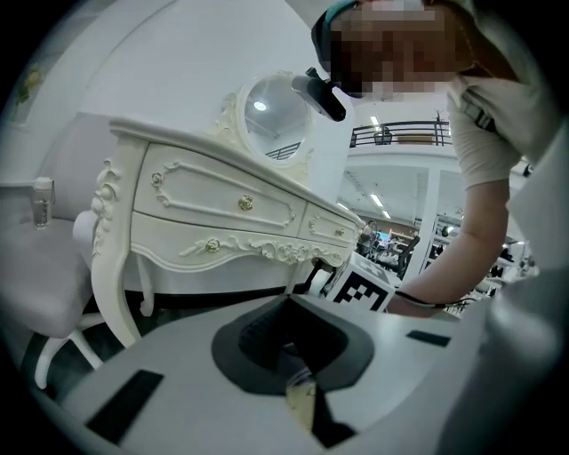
How far is pixel <207, 168> from me, looking through this camera?
A) 9.7 centimetres
B) 19.9 centimetres

B

Pixel <295, 165> is how far from the camera?
A) 111.6 centimetres
B) 78.8 centimetres

B

For this image, is pixel <360, 194> less than 600 centimetres away from the camera?
A) Yes
B) No

A

How far into the scene is pixel <329, 159>, counting from the camera?
A) 70.2 centimetres
B) 99.5 centimetres

B

Quick one: depth of pixel <240, 265>?
A) 39.9 centimetres
B) 79.1 centimetres
C) 156.8 centimetres

B

When you look at this picture and think about how far things are from the camera, which would you say is nearer, pixel <236, 211> or pixel <292, 232>?
A) pixel <236, 211>
B) pixel <292, 232>

A

